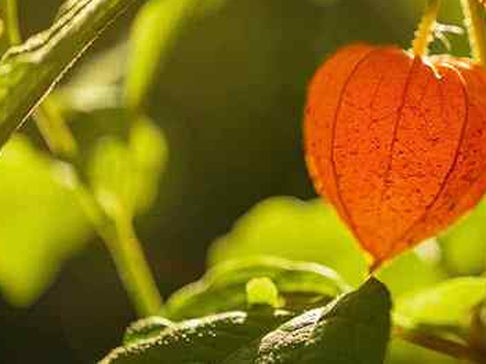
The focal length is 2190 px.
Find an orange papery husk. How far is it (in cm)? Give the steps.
Position in the image: (403, 141)
Opposite edges: (337, 210), (475, 64)
Apparent span = sqrt((475 - 337)^2 + (210 - 64)^2) = 201 px
Physical span: about 4.1 cm
Distance from the camera = focal length * physical span / apparent span = 2190 * 4.1 / 201 = 44.7 cm
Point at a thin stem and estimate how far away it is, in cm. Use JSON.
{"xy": [431, 8], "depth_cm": 47.2}
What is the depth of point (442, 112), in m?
0.443
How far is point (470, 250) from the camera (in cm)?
63.8
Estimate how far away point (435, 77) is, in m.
0.447
